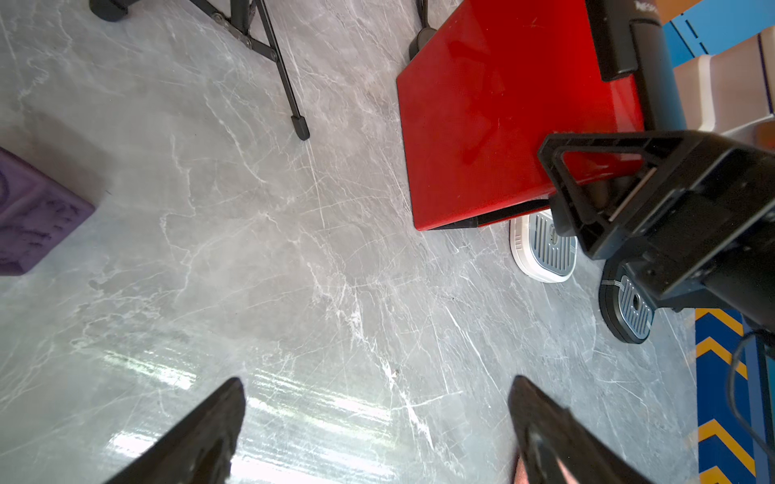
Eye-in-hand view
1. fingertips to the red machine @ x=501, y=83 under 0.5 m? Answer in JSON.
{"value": true}
